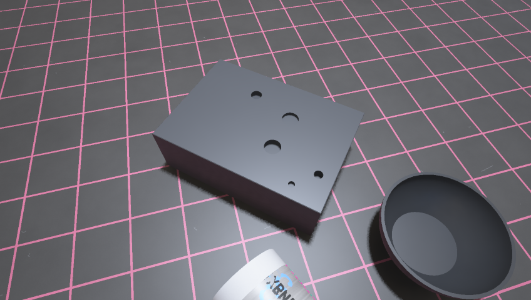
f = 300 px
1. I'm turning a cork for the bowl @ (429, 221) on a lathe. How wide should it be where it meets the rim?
~96 millimeters.
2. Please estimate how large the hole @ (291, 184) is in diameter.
~6 millimeters.
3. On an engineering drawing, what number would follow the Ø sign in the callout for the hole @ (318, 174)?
~8 millimeters.
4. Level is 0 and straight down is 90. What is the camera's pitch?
~57 deg.
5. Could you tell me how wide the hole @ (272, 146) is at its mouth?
~15 millimeters.
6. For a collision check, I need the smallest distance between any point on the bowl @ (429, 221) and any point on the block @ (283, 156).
~42 millimeters.
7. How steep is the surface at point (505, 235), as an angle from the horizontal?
~83 deg.
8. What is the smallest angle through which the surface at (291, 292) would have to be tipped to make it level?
~33 deg.
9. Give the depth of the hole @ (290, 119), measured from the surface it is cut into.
~4 millimeters.
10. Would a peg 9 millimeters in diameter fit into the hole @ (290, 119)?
Yes.
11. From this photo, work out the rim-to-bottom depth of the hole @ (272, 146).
~7 millimeters.
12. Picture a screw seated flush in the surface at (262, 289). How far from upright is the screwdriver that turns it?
~3 deg.
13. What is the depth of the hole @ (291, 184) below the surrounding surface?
~4 millimeters.
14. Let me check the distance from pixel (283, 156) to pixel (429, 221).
~152 millimeters.
